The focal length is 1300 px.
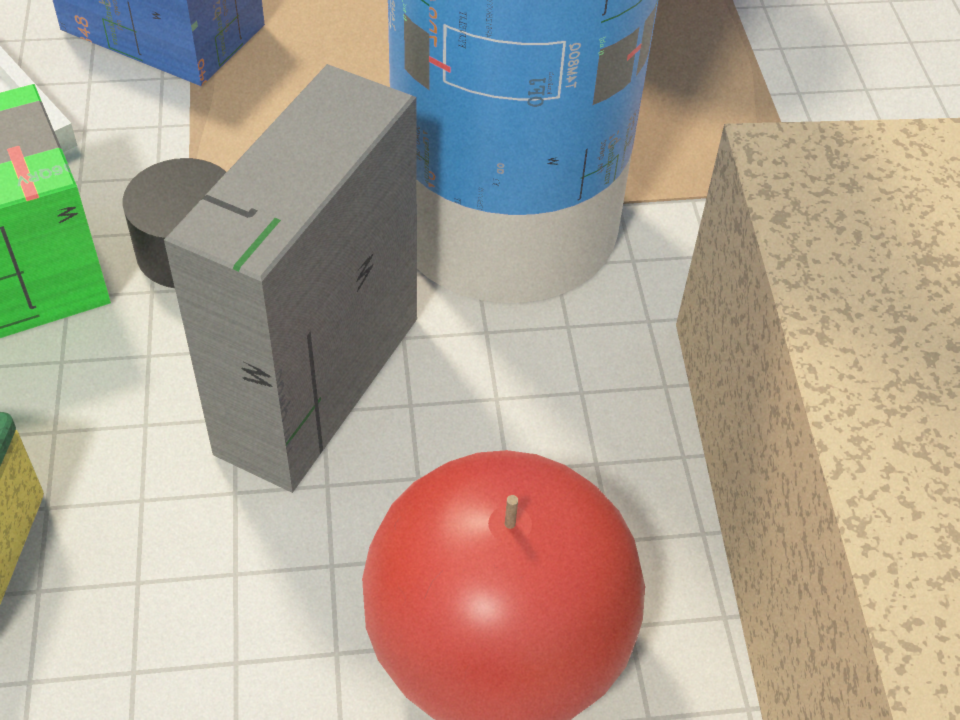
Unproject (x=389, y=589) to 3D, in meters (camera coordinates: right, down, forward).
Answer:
(-0.021, 0.052, 0.296)

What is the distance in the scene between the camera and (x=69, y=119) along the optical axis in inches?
18.20

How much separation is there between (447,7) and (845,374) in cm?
13.6

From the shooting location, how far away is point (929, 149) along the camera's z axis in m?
0.342

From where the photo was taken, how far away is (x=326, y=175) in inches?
12.54

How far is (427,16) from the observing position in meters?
0.340

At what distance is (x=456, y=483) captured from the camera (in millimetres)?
303

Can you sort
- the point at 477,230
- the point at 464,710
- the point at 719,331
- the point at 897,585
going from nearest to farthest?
the point at 897,585
the point at 464,710
the point at 719,331
the point at 477,230

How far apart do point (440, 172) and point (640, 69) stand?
64 millimetres

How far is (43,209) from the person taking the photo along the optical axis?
0.370m

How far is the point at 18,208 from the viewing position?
1.200 ft

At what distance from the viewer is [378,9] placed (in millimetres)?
505

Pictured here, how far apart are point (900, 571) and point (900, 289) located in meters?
0.078

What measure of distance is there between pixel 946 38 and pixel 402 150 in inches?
10.64

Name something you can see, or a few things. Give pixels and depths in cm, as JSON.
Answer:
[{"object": "box", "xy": [301, 273], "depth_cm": 31.6}]

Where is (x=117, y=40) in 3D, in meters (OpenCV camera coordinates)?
(-0.133, -0.117, 0.477)

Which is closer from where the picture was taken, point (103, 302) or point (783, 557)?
point (783, 557)

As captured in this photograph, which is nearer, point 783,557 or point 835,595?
point 835,595
